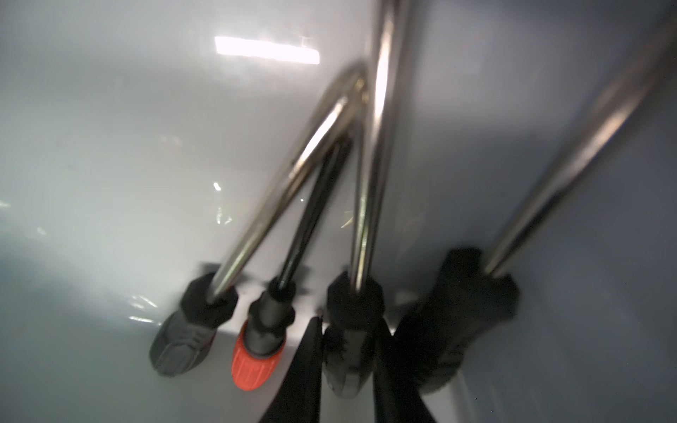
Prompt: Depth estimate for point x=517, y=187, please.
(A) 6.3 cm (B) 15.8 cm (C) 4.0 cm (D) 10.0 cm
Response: (A) 6.3 cm

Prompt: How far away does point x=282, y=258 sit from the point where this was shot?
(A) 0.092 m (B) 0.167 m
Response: (A) 0.092 m

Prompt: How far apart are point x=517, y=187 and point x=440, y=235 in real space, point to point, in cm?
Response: 2.6 cm

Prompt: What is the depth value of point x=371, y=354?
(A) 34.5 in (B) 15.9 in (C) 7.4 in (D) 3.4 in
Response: (D) 3.4 in

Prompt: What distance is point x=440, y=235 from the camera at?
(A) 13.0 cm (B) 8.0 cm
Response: (B) 8.0 cm

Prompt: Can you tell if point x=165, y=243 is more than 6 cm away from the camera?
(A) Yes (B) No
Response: (A) Yes

